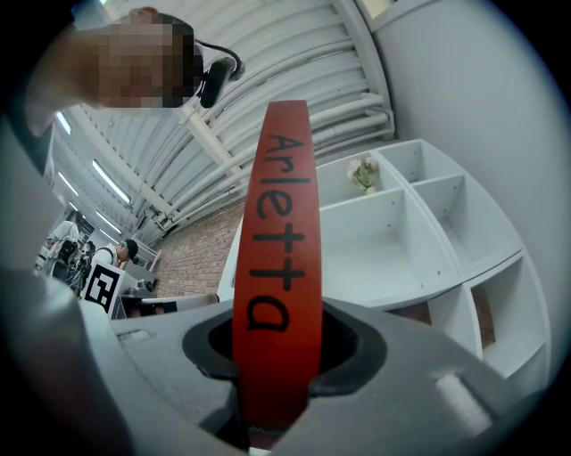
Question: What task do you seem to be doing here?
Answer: I seem to be holding or moving a labelled object near a white shelving unit.

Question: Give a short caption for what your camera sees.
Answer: Gripper view of a red name strip

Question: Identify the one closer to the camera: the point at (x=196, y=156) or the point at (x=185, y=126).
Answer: the point at (x=185, y=126)

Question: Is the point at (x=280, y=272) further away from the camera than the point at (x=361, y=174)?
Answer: no

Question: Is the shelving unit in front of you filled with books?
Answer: No, I can't see any books on the white shelves.

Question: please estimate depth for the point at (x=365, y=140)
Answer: 111.3 centimetres

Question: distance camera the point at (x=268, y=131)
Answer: 10.0 centimetres

